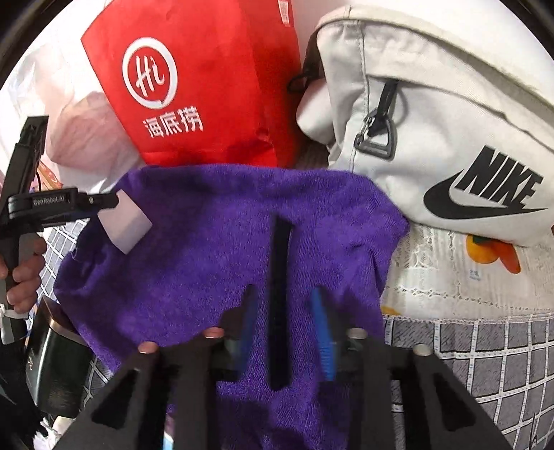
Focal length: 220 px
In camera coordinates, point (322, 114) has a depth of 176 millimetres.
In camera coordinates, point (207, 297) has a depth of 169 millimetres.
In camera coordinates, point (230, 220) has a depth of 214 millimetres.
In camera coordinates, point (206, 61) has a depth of 137 millimetres.
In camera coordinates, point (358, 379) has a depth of 55 millimetres.
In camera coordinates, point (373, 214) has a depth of 150 millimetres.
